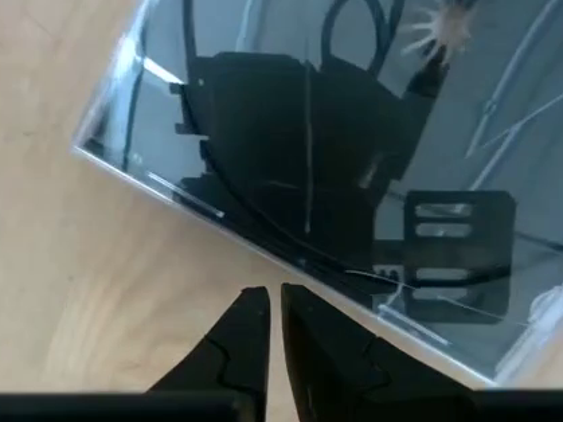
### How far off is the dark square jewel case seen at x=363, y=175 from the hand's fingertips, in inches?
1.5

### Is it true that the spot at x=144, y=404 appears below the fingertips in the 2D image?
yes

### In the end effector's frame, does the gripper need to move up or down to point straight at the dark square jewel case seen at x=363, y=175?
up

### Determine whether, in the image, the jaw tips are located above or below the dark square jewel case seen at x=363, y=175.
below

